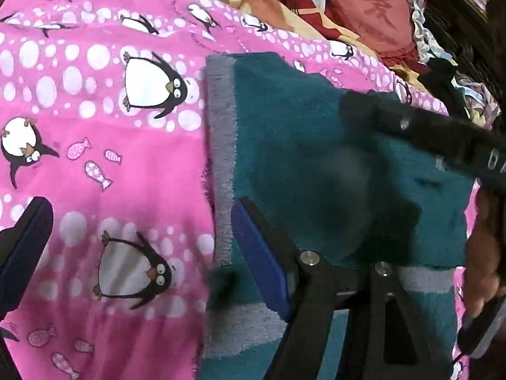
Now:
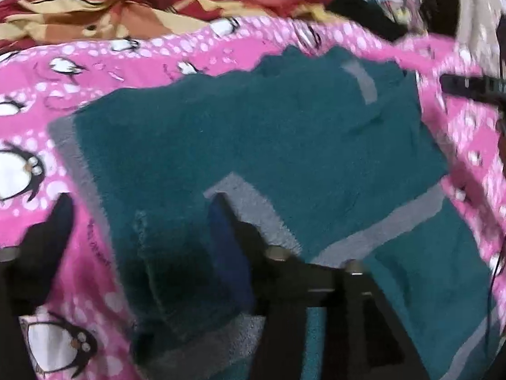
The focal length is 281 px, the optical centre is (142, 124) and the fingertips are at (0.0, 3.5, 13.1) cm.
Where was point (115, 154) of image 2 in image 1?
[260, 110]
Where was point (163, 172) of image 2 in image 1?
[289, 138]
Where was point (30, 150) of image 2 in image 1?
[178, 71]
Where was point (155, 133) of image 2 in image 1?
[293, 102]
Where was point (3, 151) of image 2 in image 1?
[149, 61]
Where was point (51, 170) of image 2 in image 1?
[191, 98]
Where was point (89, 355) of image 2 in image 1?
[160, 290]
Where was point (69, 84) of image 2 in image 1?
[206, 32]
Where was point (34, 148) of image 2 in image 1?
[183, 72]
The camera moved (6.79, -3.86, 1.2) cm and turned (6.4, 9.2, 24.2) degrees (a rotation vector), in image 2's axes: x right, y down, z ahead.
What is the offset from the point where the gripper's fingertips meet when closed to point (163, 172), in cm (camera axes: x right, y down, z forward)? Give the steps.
Same point in image 1: (289, 138)
Lens distortion: too large to triangulate
Depth ≈ 19.4 cm
Right of the camera = (x − centre x) × depth ÷ focal length = (163 − 142) × 19.4 ÷ 281 = 1.4 cm
Down from the camera = (y − centre y) × depth ÷ focal length = (172 − 124) × 19.4 ÷ 281 = 3.3 cm
Offset = (right, down, depth) − fingertips = (1.4, 3.3, 19.4) − (0.0, 3.5, 13.1) = (1.4, -0.2, 6.3) cm
Is that point where the fingertips would close? no
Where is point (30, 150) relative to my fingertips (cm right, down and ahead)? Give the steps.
Same point in image 1: (178, 71)
Lens distortion: too large to triangulate
Depth ≈ 21.0 cm
Right of the camera ≈ -8.9 cm
Down from the camera ≈ 2.1 cm
Offset = (right, down, depth) − fingertips = (-8.9, 2.1, 21.0) − (0.0, 3.5, 13.1) = (-8.9, -1.4, 7.9) cm
Is that point where the fingertips would close? no
